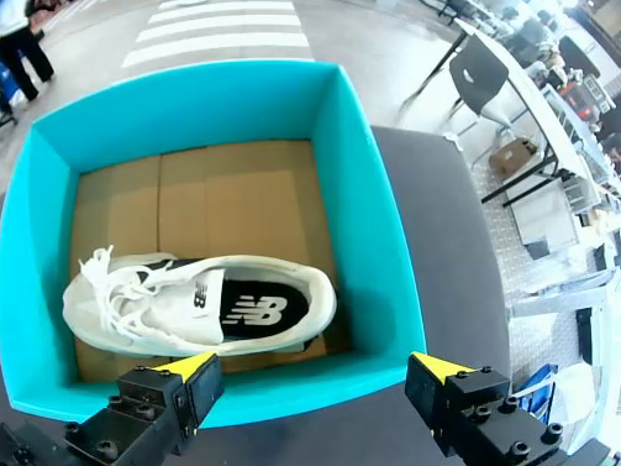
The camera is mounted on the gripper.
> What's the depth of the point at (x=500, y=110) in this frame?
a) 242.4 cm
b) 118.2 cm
b) 118.2 cm
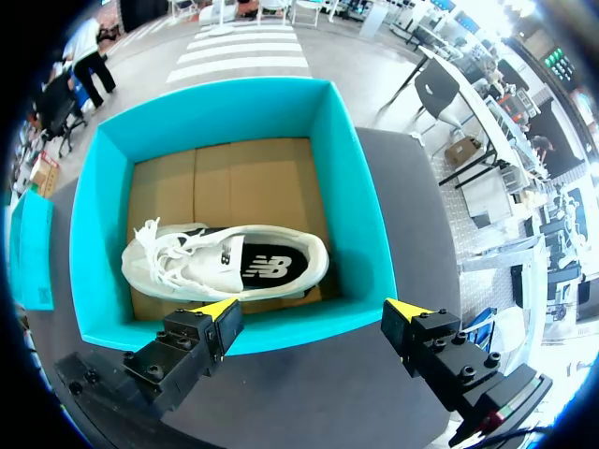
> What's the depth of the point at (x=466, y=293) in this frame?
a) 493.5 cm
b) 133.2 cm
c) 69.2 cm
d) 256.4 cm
b) 133.2 cm
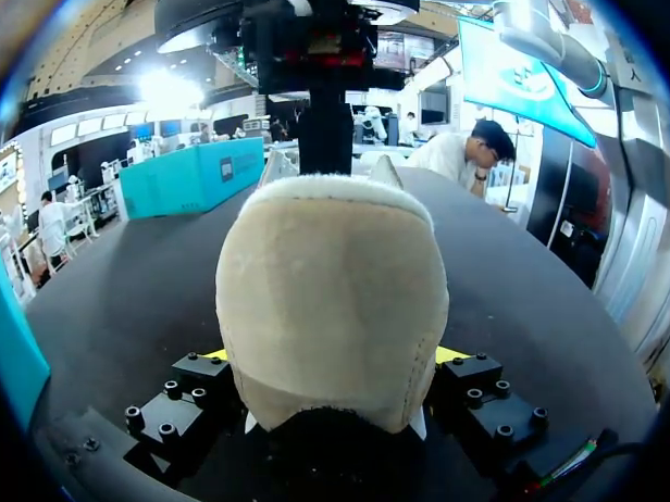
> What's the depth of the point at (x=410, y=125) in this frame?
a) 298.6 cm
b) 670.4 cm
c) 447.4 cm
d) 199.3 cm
c) 447.4 cm
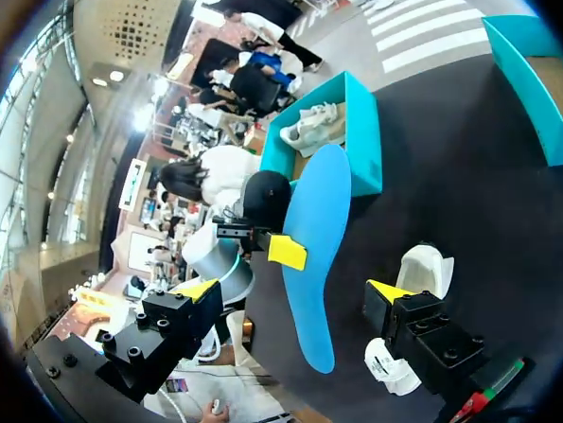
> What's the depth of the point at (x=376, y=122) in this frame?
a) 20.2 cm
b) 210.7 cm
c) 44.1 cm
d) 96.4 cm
c) 44.1 cm
